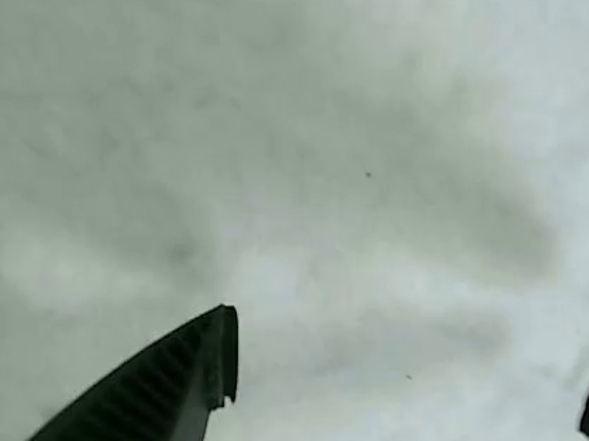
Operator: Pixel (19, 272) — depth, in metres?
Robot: Estimated at 0.14 metres.
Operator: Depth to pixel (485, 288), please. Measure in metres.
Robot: Its depth is about 0.14 metres.
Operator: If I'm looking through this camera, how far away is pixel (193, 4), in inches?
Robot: Approximately 5 inches.
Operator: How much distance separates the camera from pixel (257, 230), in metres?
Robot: Close to 0.13 metres.
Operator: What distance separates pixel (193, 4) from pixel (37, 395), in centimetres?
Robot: My estimate is 10 centimetres.
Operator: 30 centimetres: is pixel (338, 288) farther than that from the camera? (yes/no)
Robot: No
